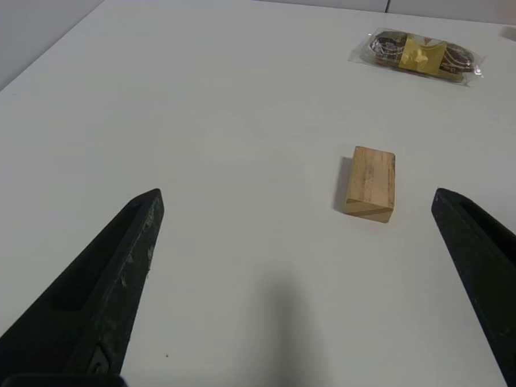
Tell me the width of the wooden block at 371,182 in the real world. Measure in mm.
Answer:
about 35 millimeters
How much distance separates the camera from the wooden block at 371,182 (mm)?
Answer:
about 290 millimeters
